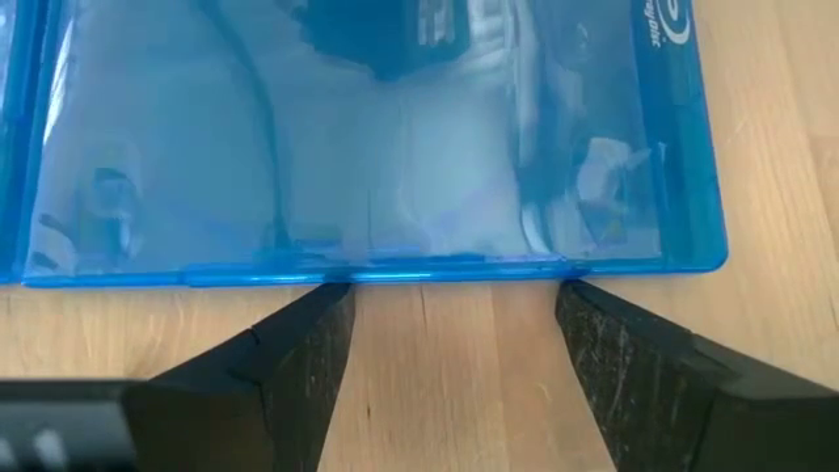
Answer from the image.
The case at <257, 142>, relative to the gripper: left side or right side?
left

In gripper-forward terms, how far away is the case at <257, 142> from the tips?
15 millimeters

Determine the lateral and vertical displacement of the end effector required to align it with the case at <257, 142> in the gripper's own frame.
52 millimeters left and 40 millimeters up

